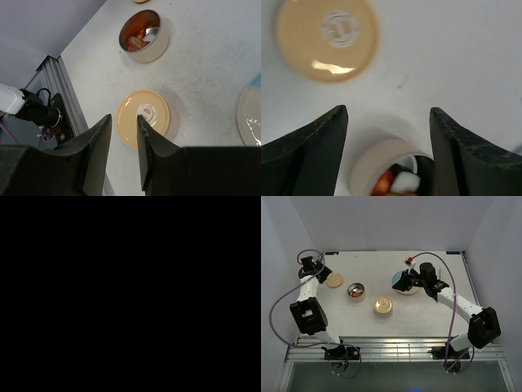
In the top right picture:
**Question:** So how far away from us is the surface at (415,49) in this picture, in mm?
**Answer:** 331 mm

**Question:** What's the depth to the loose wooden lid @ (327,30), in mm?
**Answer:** 265 mm

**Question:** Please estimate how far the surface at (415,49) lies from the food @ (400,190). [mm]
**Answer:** 193 mm

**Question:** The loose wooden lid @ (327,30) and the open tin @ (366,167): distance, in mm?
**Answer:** 180 mm

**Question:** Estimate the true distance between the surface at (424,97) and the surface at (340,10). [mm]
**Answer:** 170 mm

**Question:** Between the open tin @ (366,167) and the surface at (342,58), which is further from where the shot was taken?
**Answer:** the open tin @ (366,167)

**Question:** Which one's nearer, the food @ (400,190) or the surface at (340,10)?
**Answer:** the surface at (340,10)

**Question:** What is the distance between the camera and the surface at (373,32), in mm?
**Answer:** 287 mm

